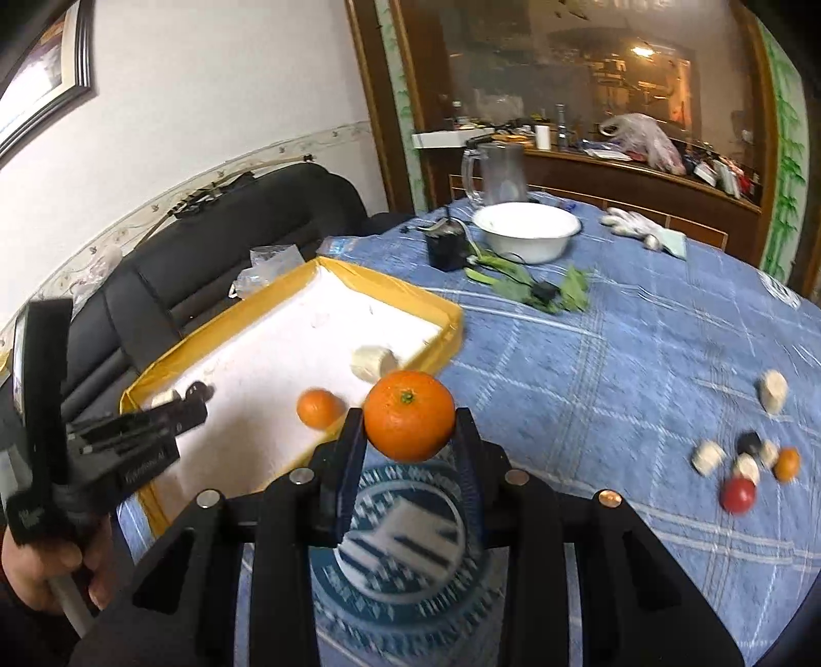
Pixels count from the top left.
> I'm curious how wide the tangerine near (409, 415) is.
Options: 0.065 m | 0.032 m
0.032 m
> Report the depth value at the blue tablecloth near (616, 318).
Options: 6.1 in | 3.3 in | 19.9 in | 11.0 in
11.0 in
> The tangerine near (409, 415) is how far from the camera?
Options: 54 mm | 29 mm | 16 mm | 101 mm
101 mm
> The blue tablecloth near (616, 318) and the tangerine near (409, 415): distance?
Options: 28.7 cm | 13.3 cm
28.7 cm
